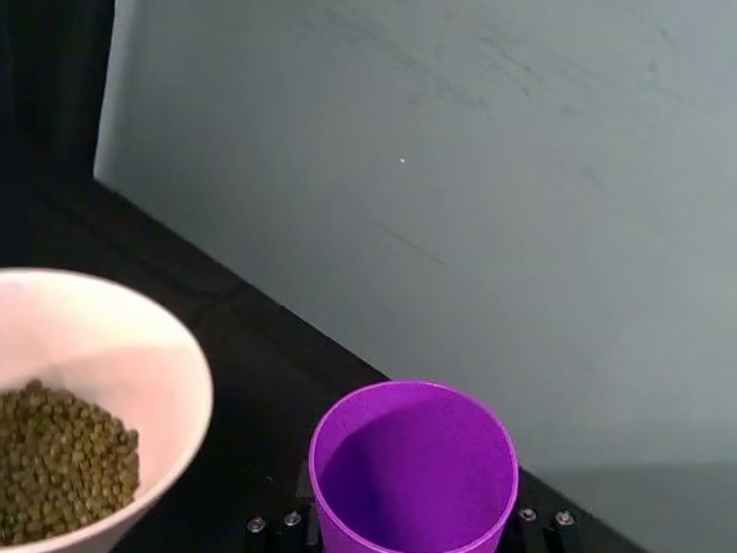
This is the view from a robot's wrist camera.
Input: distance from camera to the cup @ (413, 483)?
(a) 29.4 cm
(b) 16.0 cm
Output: b
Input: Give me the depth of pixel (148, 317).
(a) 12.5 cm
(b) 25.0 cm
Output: b
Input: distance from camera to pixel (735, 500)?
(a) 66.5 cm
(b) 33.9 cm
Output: a
